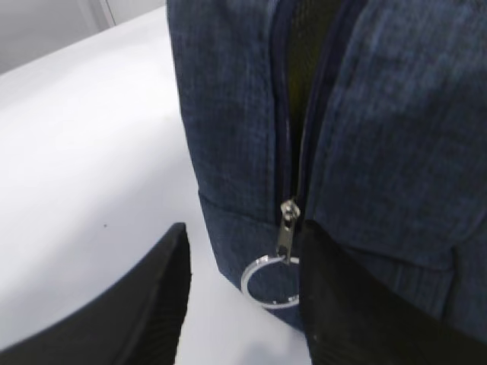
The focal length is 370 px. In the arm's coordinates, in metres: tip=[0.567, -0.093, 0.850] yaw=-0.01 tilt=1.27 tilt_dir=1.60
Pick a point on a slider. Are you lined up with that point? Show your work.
Slider: pixel (289, 209)
Going straight down, the gripper lands: below the image
Gap right in the image: about 0.018 m
Gap up in the image: about 0.020 m
Image right, in the arm's axes = (cos(yaw), sin(yaw)) = (cos(-0.01), sin(-0.01)) = (1.000, -0.010)
Image up, in the arm's axes = (-sin(yaw), cos(yaw)) = (0.010, 1.000)
Move = gap right * image right + gap up * image up = 0.018 * (1.000, -0.010) + 0.020 * (0.010, 1.000) = (0.018, 0.020) m
New position = tip + move = (0.567, -0.093) + (0.018, 0.020) = (0.585, -0.073) m
Length of the move = sqrt(0.018^2 + 0.020^2) = 0.027 m
Lined up (within 0.02 m)? 0.027 >= 0.02, so no
